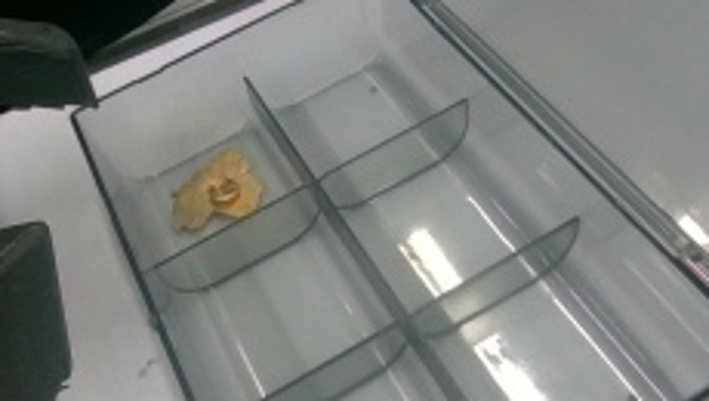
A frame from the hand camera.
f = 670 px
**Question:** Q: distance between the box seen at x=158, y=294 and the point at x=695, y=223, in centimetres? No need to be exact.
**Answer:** Around 17 cm.

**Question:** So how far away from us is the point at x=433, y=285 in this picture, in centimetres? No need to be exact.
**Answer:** Around 22 cm.

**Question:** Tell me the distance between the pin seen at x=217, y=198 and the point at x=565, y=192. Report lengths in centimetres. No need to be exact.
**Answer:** Around 12 cm.

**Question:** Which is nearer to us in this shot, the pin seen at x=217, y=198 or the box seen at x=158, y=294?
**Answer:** The box.

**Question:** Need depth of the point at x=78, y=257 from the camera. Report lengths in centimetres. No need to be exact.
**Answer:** Around 25 cm.

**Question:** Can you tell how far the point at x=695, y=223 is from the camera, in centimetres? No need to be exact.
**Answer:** Around 22 cm.

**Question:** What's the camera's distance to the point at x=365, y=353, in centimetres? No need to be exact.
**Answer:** Around 19 cm.

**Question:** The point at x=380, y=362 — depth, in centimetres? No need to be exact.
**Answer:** Around 20 cm.

